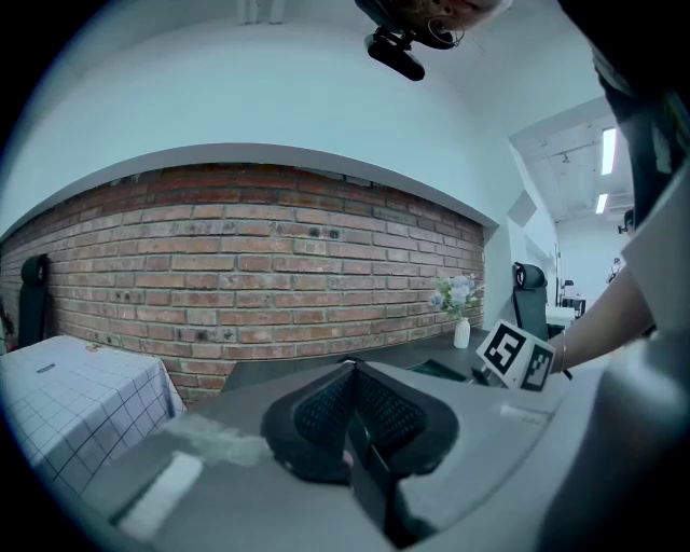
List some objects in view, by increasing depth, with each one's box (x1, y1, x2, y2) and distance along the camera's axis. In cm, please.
1. dark green tray: [409, 359, 467, 382], 34.8 cm
2. white flower vase: [454, 317, 470, 349], 56.3 cm

